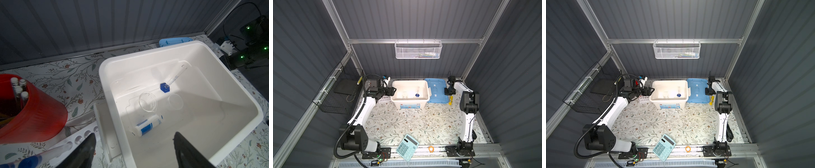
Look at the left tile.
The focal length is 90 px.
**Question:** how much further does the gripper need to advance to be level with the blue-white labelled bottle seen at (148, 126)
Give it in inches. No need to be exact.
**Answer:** ~6 inches

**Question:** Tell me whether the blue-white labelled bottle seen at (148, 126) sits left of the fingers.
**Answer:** no

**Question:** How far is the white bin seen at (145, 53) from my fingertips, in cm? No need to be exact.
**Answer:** ~18 centimetres

